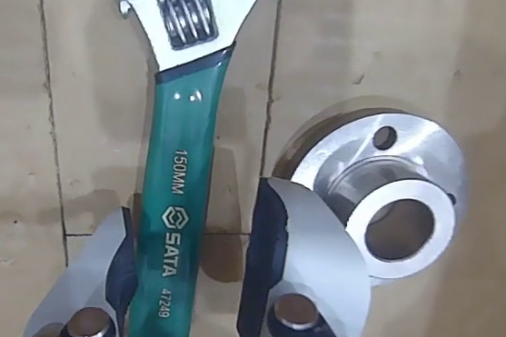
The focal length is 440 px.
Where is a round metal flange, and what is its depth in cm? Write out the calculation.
Pixel: (389, 173)
Edge pixels: (331, 118), (446, 247)
Span in pixels = sqrt((446 - 331)^2 + (247 - 118)^2) = 173 px
Actual span: about 5.0 cm
Distance from the camera = focal length * actual span / span in pixels = 440 * 5.0 / 173 = 12.7 cm
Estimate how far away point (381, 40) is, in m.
0.116
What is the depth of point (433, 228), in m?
0.121
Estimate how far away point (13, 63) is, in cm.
11.7
